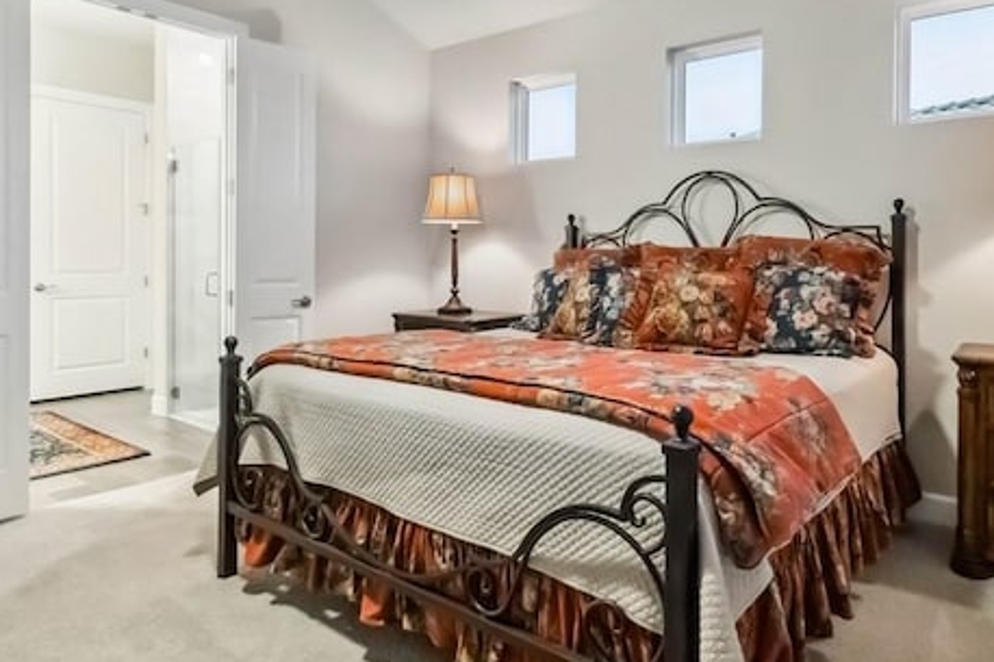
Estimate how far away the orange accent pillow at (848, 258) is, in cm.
285.9
